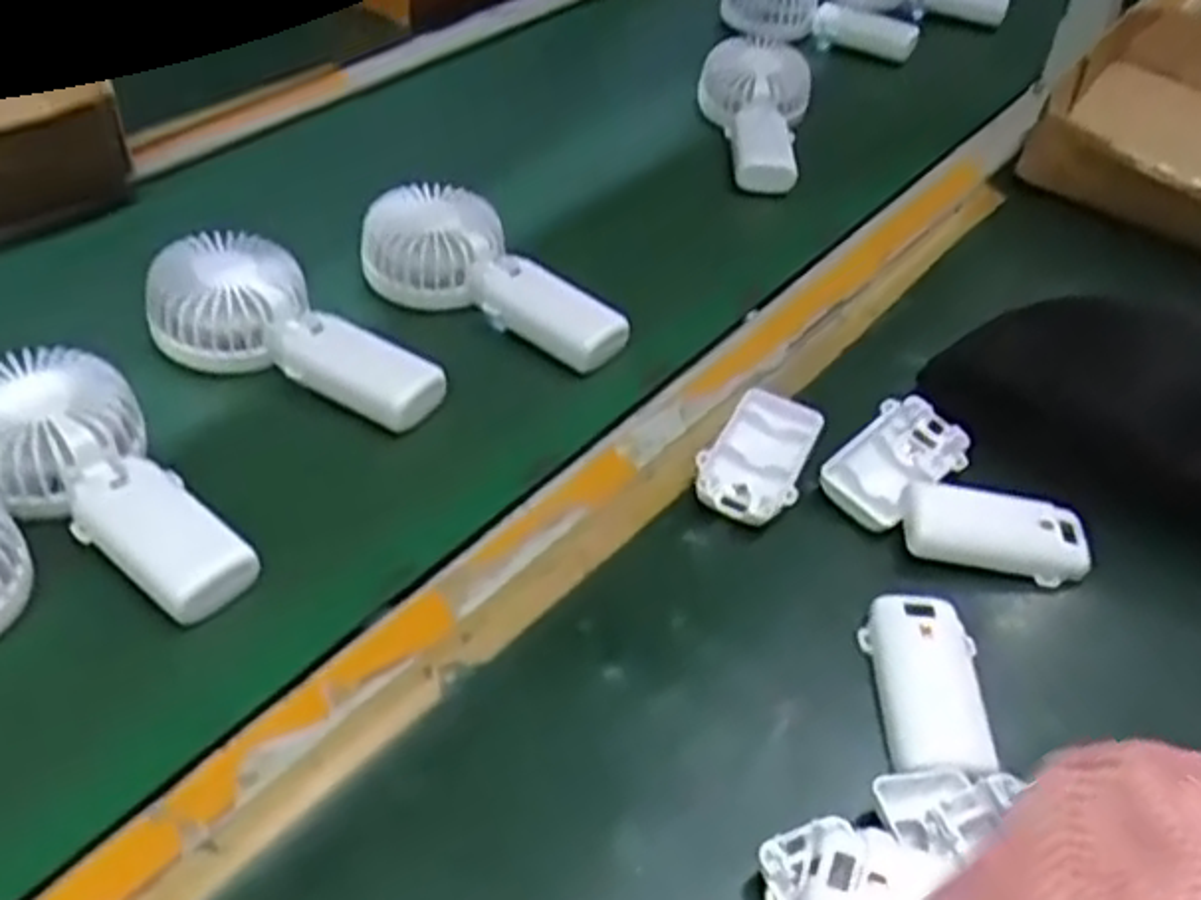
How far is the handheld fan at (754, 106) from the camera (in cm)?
89.5
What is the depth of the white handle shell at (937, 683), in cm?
49.5
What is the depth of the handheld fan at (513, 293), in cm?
67.7
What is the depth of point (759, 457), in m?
0.587
